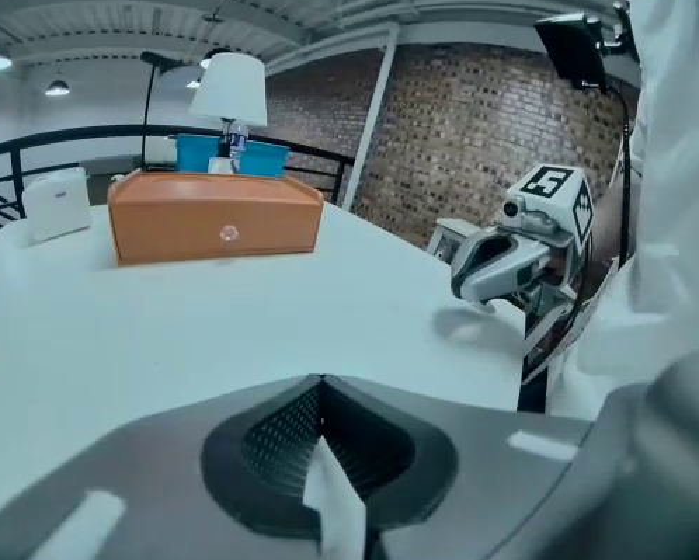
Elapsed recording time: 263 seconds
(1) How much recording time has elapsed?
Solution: The elapsed recording time is 263 seconds.
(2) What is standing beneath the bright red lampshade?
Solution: The lampshade is white, not red.
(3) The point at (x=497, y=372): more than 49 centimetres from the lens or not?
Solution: No
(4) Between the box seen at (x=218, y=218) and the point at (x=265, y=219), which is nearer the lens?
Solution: The box seen at (x=218, y=218)
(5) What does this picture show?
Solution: It shows a wide-angle view from a gripper over a white table with a brown box on it, with another robotic gripper to the right and a brick wall behind.
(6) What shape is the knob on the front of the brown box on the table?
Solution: Round
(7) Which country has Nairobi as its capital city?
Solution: Nairobi is the capital of Kenya.
